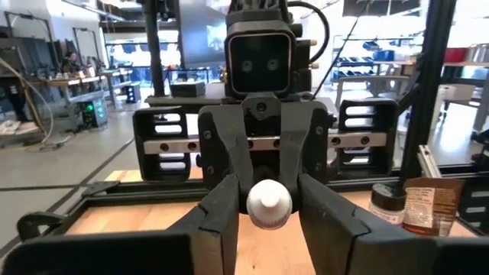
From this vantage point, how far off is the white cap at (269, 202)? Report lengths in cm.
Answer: Approx. 9.4cm.
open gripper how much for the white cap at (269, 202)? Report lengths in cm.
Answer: Approx. 1.7cm.
